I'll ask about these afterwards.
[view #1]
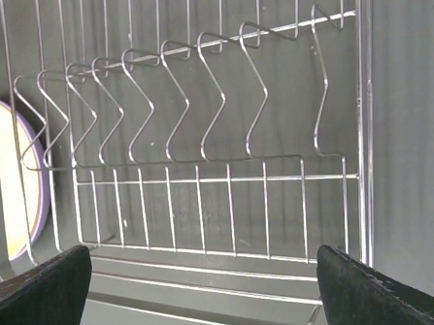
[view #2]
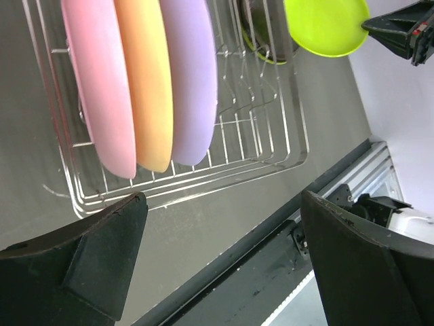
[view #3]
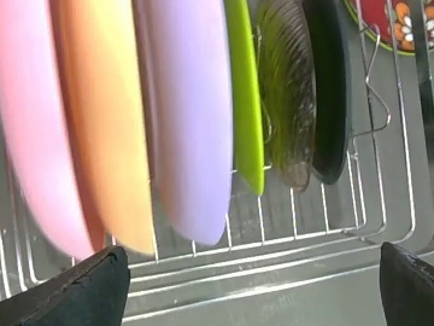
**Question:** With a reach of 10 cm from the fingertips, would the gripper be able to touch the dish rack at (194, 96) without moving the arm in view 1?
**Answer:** no

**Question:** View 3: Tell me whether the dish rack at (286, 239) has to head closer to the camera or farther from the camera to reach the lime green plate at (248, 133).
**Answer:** closer

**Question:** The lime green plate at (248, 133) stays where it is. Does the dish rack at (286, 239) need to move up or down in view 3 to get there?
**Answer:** up

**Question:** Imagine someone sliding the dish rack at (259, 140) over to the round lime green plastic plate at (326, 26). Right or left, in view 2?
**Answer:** right

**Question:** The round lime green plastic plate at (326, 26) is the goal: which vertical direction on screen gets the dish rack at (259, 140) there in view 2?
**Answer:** up

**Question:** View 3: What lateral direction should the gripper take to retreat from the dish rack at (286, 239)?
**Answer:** left

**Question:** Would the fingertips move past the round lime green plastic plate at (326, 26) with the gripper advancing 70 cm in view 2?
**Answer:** yes

